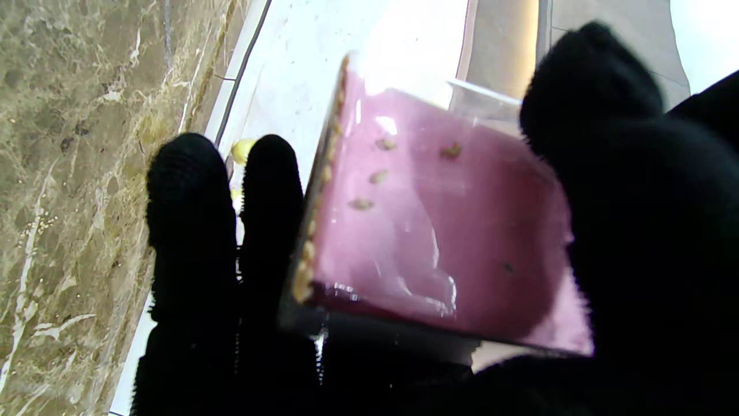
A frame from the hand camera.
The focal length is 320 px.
Question: How far does the surface at 517,72 lie from the point of view of this shot (centimeters)?
Answer: Roughly 52.4 centimetres from the viewpoint.

Question: Given the surface at 62,164 and the surface at 312,21, return the one closer to the camera.
Answer: The surface at 62,164 is nearer.

Question: Compute the depth of the surface at 486,80 in camera coordinates. In centimeters, please.
Answer: Roughly 51.4 centimetres.

Question: Compare the depth of the surface at 238,37 and the surface at 133,115. Which is farther?
Answer: It would be the surface at 238,37.

Question: what depth is the surface at 377,21 at
In centimeters, please.
Answer: I'd say 51.9 centimetres.

Question: How far apart, point to point, are the surface at 517,72 and the surface at 62,164 (centimeters)?
Answer: About 59.9 centimetres apart.

Question: What is the true 3D distance from the surface at 377,21 to the surface at 486,80 (centimeters)?
Answer: 20.4 centimetres or so.

